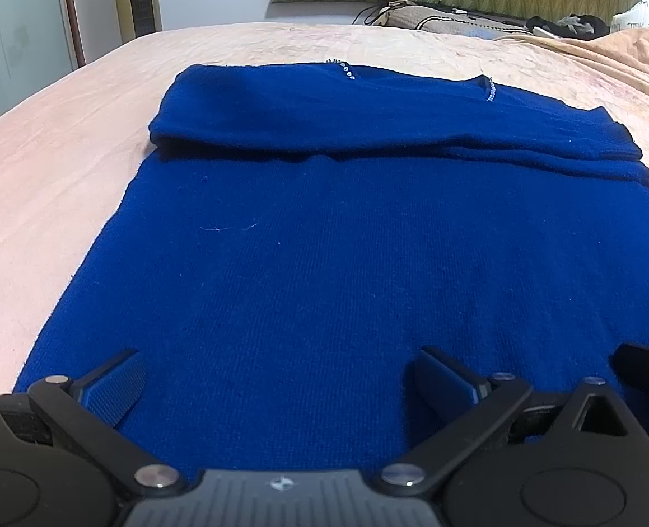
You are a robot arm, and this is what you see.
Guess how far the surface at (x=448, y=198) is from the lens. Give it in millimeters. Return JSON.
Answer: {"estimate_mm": 227}
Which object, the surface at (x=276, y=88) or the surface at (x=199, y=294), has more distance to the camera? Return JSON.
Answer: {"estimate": "surface at (x=276, y=88)"}
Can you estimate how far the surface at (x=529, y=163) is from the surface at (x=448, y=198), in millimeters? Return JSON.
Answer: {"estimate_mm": 89}
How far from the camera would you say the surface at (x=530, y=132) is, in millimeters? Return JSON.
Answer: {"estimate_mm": 283}
